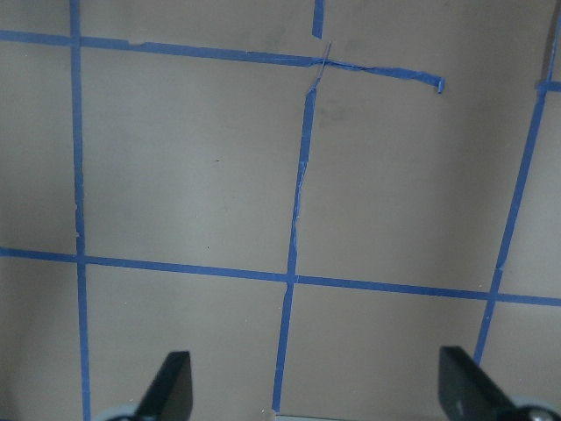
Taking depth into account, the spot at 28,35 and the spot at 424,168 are 44 centimetres apart.
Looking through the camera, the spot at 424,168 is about 45 centimetres away.
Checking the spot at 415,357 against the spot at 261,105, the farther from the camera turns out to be the spot at 415,357.
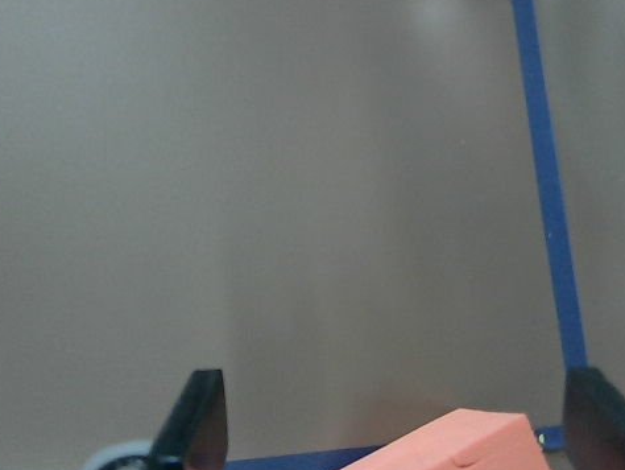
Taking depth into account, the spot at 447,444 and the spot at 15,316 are 16 centimetres apart.
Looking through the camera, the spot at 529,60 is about 28 centimetres away.
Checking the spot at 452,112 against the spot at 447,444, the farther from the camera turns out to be the spot at 452,112.
